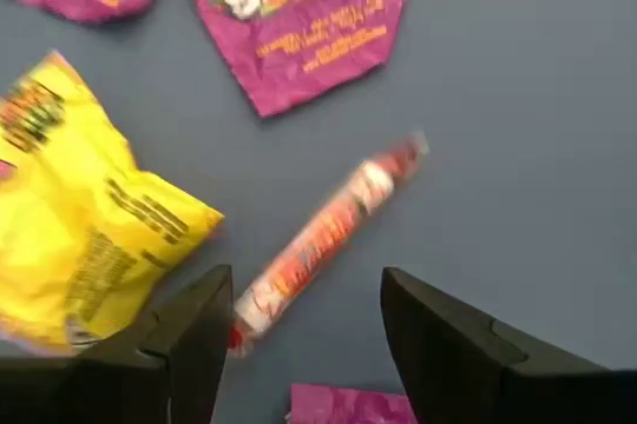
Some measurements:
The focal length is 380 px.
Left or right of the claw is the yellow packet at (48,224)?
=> left
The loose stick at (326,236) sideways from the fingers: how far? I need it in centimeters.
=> right: 0.5 cm
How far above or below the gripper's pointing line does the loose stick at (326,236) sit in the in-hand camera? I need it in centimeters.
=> up: 0.8 cm
